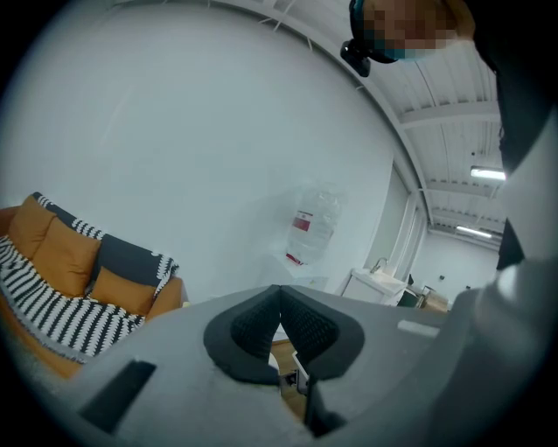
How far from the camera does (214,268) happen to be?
2.534 ft

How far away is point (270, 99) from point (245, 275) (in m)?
1.220

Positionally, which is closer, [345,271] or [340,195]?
[340,195]

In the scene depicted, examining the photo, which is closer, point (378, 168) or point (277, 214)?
point (277, 214)

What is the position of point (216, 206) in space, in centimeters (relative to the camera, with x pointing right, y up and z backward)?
(-35.7, 10.0, -71.1)

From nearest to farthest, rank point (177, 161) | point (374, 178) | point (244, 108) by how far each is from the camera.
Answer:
point (177, 161) → point (244, 108) → point (374, 178)

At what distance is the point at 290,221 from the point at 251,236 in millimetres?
289

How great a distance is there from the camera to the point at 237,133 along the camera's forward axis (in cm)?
67.0

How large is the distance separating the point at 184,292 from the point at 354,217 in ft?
5.092

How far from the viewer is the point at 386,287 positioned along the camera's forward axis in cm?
106.3

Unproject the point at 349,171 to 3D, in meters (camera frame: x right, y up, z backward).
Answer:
(0.637, 0.475, -1.066)

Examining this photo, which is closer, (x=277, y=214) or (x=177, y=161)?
(x=177, y=161)

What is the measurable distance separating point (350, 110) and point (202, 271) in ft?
6.090

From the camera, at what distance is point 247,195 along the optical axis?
2.527 ft

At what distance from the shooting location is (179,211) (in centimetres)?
63.6

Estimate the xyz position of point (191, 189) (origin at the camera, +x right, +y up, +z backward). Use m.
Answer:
(-0.484, 0.187, -0.640)

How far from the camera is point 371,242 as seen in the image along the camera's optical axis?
4.784 feet

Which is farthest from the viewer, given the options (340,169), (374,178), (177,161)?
(374,178)

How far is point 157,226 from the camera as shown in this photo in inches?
23.52

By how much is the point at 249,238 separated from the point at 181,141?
702mm

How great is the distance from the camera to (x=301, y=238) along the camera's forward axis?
0.733 metres

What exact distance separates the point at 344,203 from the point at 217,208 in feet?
2.504

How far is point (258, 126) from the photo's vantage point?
2.312ft
